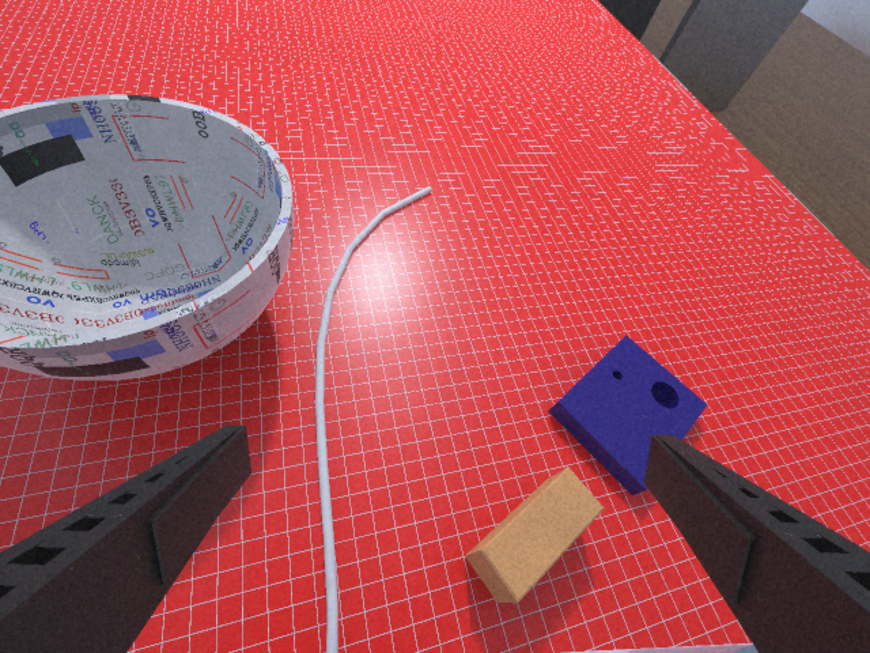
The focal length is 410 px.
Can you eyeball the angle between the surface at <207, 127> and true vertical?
around 2°
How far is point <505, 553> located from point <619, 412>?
around 9.9 centimetres
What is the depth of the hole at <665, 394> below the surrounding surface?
around 1.0 centimetres
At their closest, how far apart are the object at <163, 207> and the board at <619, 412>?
around 14.6 centimetres
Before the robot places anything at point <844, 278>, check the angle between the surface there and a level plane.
around 0°
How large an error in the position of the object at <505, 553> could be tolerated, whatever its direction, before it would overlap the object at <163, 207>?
around 12.6 centimetres
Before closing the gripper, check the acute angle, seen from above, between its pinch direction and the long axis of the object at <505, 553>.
around 40°
